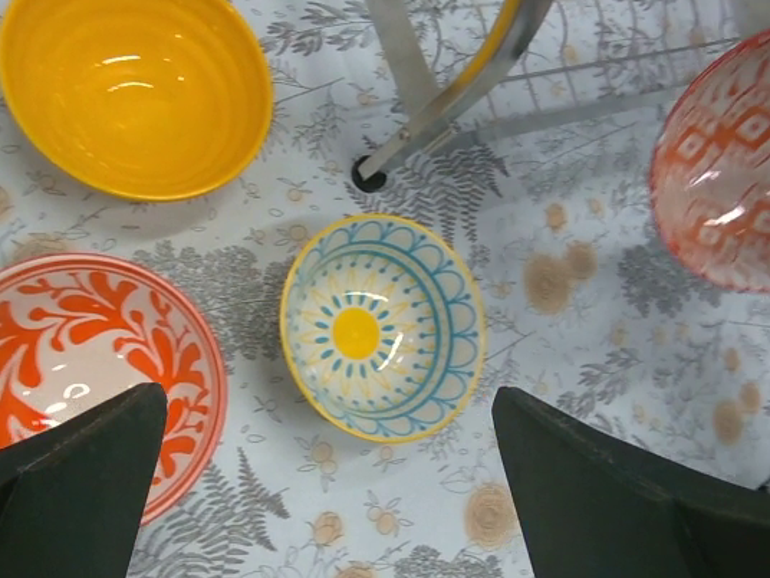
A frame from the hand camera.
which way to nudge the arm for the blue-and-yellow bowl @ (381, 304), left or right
Right
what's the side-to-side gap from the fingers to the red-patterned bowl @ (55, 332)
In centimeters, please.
12.6 cm left
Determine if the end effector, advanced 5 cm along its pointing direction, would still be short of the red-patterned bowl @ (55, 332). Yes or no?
Yes
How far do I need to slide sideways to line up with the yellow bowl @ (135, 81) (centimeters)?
10.7 cm left
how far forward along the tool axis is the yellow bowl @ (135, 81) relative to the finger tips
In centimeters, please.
21.3 cm
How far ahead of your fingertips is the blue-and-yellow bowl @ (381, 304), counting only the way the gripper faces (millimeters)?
153 mm
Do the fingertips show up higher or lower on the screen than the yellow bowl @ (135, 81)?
Lower
